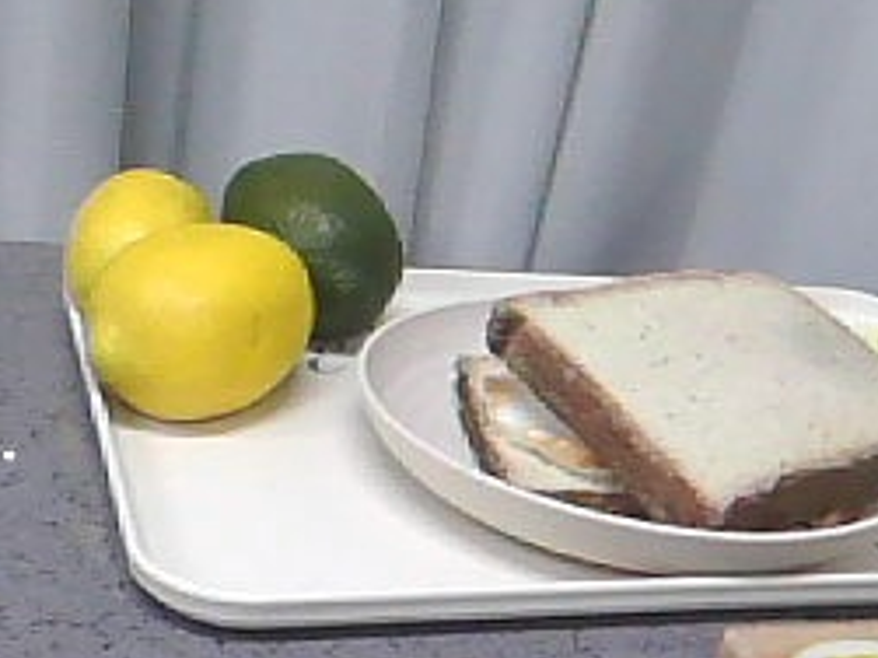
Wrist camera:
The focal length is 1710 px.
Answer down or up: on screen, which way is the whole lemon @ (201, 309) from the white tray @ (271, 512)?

up

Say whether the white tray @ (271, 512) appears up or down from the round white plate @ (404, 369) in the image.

down

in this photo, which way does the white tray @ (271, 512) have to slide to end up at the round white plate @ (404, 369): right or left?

right

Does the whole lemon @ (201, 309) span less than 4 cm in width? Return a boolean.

false

